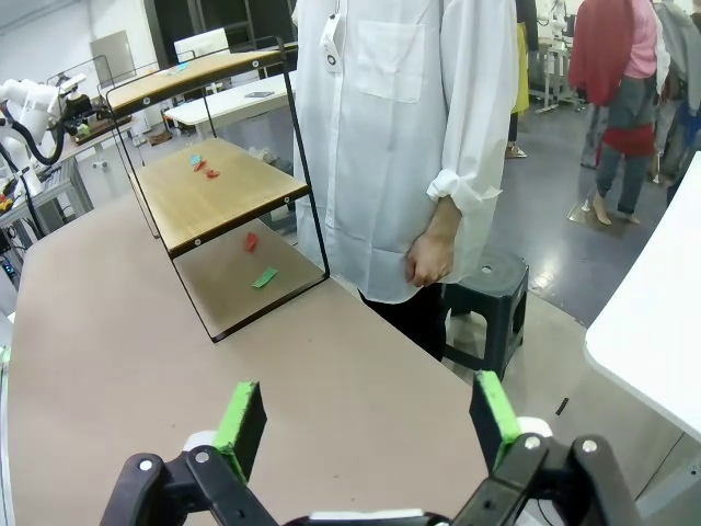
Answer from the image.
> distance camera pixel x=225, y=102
Depth: 189.8 centimeters.
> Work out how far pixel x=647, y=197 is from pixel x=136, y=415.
Around 306.5 centimeters.
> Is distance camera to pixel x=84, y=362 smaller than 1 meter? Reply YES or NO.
YES
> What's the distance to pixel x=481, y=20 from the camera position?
That's 48.1 centimeters.
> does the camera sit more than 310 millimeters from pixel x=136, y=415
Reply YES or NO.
YES
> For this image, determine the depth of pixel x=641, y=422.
Roughly 105.6 centimeters.
